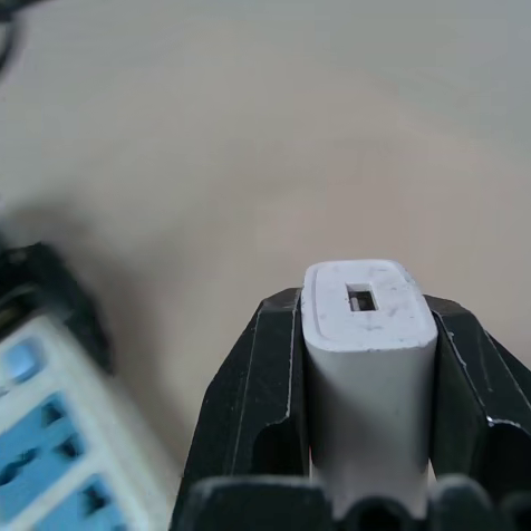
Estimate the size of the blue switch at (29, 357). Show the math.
Actual size: about 1.6 cm
Endpoints: (7, 370), (41, 351)
Size in the image = sqrt((41 - 7)^2 + (370 - 351)^2) = 39 px
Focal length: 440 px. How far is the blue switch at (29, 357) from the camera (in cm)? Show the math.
Depth = focal length * actual size / size in the image = 440 * 1.6 / 39 = 18.1 cm
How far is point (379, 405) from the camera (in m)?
0.072
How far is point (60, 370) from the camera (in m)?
0.176
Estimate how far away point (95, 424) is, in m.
0.159
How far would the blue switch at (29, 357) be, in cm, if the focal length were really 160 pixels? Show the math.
Depth = focal length * actual size / size in the image = 160 * 1.6 / 39 = 6.6 cm
